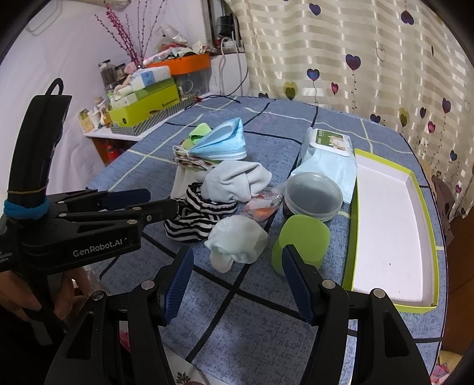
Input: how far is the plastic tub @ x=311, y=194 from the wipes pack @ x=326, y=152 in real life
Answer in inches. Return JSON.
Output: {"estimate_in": 3.1}
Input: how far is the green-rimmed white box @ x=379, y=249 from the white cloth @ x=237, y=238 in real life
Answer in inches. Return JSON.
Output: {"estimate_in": 7.8}
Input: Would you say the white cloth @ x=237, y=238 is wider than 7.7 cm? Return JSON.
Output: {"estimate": false}
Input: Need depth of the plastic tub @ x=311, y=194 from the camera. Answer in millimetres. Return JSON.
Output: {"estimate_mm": 195}
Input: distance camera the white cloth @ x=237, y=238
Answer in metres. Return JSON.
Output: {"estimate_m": 0.182}
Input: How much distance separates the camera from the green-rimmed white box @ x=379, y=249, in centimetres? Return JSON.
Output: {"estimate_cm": 18.8}
